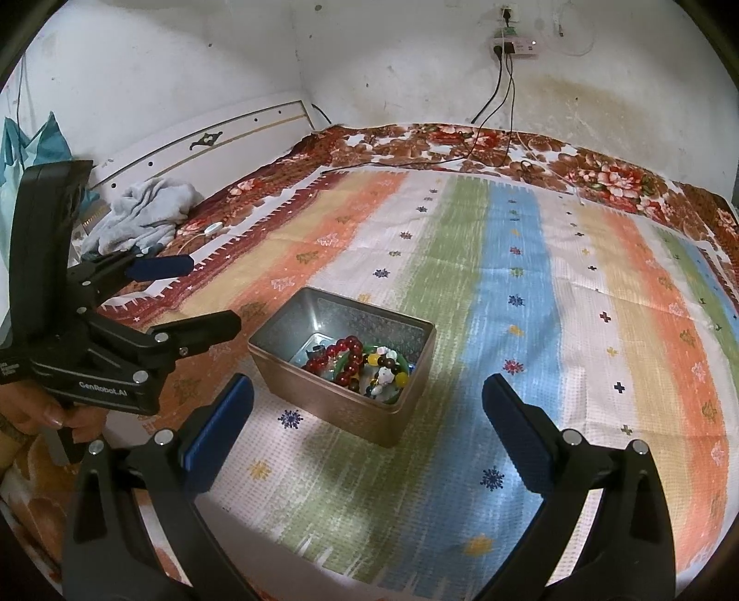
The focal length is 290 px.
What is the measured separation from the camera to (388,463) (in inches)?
8.03

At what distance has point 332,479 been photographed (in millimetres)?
198

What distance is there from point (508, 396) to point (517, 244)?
0.416 meters

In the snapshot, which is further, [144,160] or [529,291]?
[144,160]

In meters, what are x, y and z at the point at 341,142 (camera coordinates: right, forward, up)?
(-0.113, 1.003, 0.623)

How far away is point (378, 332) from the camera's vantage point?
0.896ft

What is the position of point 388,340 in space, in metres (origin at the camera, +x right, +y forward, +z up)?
(0.018, 0.273, -0.040)

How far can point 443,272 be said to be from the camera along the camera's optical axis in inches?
15.61

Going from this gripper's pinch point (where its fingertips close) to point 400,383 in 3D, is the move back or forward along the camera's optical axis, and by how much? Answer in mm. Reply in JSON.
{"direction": "forward", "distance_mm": 115}

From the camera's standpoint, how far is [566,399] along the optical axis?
21.5 cm

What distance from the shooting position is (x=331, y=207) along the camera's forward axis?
23.73 inches

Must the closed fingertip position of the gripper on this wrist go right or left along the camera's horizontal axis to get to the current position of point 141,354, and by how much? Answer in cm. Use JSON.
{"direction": "left", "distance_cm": 10.2}

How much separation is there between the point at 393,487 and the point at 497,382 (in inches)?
5.83

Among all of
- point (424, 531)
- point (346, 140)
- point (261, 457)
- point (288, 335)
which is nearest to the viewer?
point (424, 531)

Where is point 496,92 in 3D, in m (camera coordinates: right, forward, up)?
(0.487, 0.797, 0.794)

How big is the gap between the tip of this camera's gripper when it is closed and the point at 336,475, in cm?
13.2

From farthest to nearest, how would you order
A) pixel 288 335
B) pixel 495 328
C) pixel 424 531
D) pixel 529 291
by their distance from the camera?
pixel 529 291, pixel 495 328, pixel 288 335, pixel 424 531

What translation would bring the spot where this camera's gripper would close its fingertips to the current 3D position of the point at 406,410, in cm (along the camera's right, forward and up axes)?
(2.6, 7.2, -4.8)

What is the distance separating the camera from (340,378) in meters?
0.261

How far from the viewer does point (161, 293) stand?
1.333ft

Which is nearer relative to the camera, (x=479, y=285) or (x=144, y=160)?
(x=479, y=285)

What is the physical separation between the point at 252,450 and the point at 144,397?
0.171 meters

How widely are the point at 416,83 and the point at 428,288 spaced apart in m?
1.049

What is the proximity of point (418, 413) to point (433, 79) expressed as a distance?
1.203 m

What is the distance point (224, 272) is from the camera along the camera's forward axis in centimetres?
44.5

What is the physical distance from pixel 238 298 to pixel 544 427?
40.1 cm

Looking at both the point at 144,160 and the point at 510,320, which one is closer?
the point at 510,320
